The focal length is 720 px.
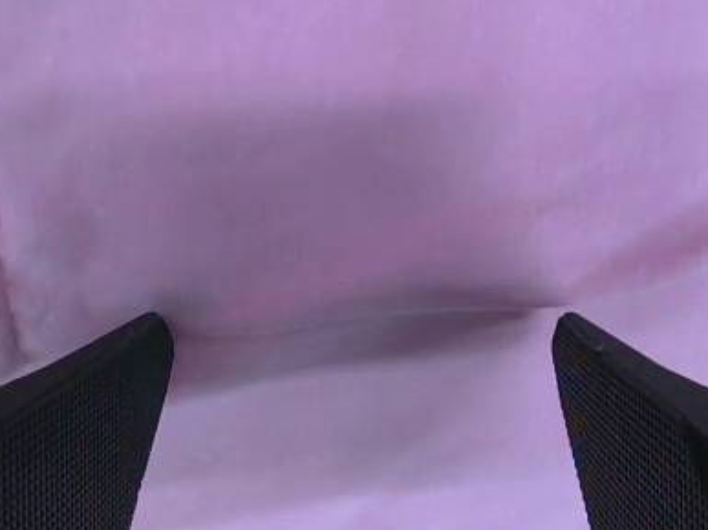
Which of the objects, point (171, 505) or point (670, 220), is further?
point (171, 505)

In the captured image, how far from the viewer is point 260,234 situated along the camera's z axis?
0.490 feet

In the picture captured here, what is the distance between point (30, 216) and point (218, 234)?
37mm

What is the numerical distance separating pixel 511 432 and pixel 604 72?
0.294 feet

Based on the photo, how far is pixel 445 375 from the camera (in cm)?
16.8

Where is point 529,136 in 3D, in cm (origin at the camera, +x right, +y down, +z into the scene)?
(3.6, -2.6, 14.2)

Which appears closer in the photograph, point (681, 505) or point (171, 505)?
point (681, 505)

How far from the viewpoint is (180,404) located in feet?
0.546

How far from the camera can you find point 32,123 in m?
0.137

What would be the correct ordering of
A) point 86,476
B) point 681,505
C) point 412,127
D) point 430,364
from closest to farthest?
point 681,505 < point 86,476 < point 412,127 < point 430,364

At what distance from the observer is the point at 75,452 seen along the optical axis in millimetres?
109

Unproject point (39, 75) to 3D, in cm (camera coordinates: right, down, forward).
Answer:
(-5.8, -3.5, 13.3)

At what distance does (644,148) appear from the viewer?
0.473 ft

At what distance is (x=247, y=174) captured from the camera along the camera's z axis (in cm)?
14.3

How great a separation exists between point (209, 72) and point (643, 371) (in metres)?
0.092

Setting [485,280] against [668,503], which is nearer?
[668,503]

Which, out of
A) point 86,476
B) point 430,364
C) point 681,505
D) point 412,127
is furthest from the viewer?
point 430,364

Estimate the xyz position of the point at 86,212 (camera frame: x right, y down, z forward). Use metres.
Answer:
(-0.053, -0.011, 0.145)

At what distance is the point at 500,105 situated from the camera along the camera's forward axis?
0.458 feet

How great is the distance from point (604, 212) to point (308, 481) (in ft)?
0.315

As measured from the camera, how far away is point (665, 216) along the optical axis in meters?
0.152

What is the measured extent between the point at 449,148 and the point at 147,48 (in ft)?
0.199

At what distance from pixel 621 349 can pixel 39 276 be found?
11.5cm
